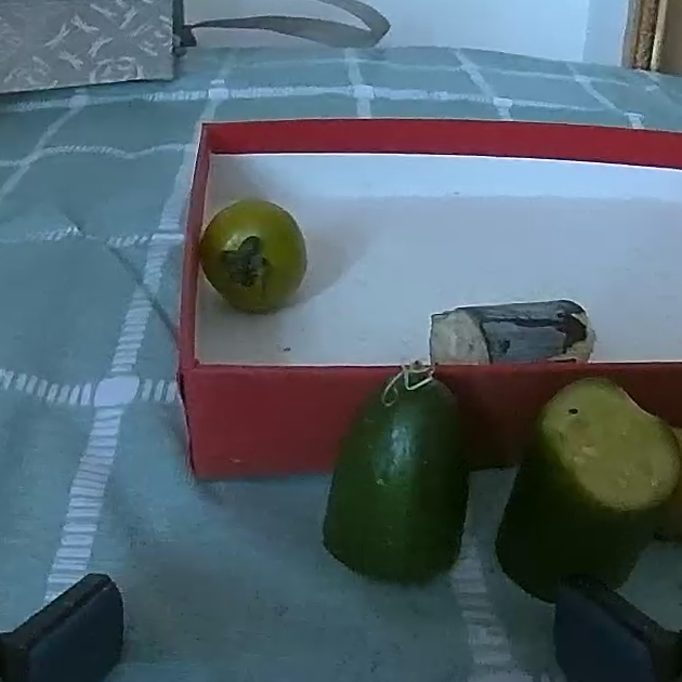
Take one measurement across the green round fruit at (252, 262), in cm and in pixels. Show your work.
Actual size: about 3.6 cm
Endpoints: (252, 199), (252, 312)
Size in pixels = 312 - 199 = 113 px
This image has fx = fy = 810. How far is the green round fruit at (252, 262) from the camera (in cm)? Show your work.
Depth = focal length * actual size / size in pixels = 810 * 3.6 / 113 = 25.8 cm
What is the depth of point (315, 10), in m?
0.63
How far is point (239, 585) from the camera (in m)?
0.17
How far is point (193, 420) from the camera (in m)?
0.19
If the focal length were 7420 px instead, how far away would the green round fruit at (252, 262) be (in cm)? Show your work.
Depth = focal length * actual size / size in pixels = 7420 * 3.6 / 113 = 236.4 cm
